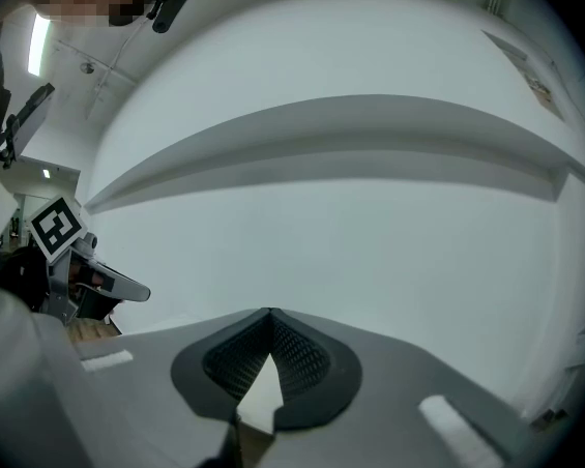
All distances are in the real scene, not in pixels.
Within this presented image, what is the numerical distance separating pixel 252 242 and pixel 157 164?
72.8 cm

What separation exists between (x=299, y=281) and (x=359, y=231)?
232 mm

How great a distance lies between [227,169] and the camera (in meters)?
0.576

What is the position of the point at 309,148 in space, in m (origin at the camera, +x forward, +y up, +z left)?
(0.493, 0.289, -0.061)

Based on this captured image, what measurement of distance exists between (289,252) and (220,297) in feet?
1.106

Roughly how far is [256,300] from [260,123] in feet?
1.973

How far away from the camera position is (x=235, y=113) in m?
0.413

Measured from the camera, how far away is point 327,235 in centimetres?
46.1

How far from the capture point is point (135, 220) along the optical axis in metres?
0.788

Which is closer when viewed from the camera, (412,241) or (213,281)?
(412,241)

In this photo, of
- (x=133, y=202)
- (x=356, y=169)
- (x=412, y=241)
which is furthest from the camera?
(x=133, y=202)

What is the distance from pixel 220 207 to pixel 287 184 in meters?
0.284

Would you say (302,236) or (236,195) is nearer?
(302,236)

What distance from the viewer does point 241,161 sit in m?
0.560

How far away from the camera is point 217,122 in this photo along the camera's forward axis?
1.412 ft

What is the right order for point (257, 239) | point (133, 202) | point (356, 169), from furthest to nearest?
point (133, 202) > point (257, 239) > point (356, 169)

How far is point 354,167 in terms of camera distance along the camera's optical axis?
1.484ft

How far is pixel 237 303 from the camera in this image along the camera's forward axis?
52.3 centimetres

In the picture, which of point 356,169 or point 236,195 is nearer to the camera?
point 356,169

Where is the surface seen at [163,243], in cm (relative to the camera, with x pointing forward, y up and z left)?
(66.3, -5.4, 68.0)

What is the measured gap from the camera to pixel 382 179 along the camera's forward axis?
430mm

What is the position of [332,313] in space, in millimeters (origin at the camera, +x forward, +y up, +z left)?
(440, -238, -125)

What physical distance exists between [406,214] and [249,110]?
1.864 feet
